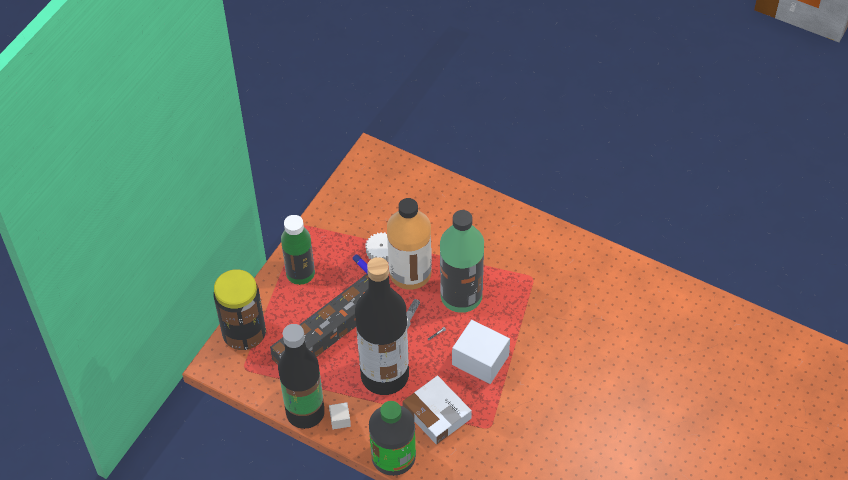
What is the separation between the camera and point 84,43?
2337 mm

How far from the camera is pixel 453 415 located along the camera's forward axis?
2374mm

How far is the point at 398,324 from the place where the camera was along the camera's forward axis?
89.75 inches

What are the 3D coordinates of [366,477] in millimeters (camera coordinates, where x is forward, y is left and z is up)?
(3035, 112, -461)

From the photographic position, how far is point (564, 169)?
11.357ft

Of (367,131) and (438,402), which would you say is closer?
(438,402)

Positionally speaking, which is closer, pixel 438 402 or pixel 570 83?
pixel 438 402

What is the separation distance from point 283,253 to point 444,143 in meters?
1.07

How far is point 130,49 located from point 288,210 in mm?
987

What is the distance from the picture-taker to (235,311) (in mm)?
2379

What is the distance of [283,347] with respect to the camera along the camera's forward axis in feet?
7.98

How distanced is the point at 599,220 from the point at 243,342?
1159 mm

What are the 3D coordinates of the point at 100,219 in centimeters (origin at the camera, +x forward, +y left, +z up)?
(259.9, 53.8, 3.4)

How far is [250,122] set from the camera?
11.647 ft

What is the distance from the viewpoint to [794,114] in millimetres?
3544

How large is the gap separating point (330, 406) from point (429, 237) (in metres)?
0.31

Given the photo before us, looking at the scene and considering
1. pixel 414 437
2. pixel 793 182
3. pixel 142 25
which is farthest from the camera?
pixel 793 182
